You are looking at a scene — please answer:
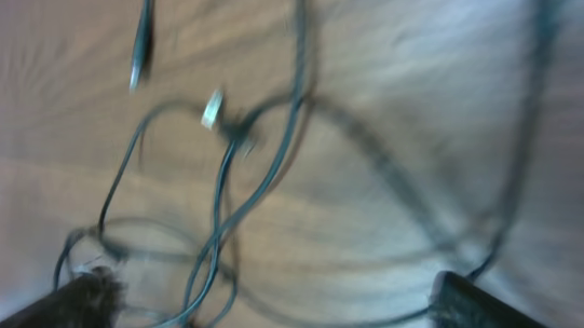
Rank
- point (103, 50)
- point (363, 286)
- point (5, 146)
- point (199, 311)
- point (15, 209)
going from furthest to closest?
point (15, 209) → point (5, 146) → point (199, 311) → point (103, 50) → point (363, 286)

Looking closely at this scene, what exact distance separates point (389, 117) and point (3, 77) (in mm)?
432

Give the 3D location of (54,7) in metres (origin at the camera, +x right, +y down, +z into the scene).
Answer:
(-0.203, -0.135, 0.289)

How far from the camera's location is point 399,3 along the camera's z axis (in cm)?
15.3

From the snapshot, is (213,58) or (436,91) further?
(213,58)

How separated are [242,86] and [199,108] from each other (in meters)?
0.041

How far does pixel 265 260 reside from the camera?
242mm

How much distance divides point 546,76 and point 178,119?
0.688 feet

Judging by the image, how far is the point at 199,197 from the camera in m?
0.259

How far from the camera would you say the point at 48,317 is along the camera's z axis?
2.58 inches

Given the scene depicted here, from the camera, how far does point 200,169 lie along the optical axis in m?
0.250

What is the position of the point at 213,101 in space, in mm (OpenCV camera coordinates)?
(-51, -40, 225)

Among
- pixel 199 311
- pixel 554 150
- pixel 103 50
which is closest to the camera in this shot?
pixel 554 150

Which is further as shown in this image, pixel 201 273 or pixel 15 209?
pixel 15 209

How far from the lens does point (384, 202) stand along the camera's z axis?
18.3 centimetres

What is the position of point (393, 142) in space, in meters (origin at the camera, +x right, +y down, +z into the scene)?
(0.049, -0.010, 0.172)

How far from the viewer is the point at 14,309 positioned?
61.3 centimetres

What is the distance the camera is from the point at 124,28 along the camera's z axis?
25.0 centimetres

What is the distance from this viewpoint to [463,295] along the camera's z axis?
83mm

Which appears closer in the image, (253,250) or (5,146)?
(253,250)

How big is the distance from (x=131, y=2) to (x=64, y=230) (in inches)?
11.71

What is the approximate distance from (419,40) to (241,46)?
9.9cm

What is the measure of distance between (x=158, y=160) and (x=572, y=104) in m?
0.253
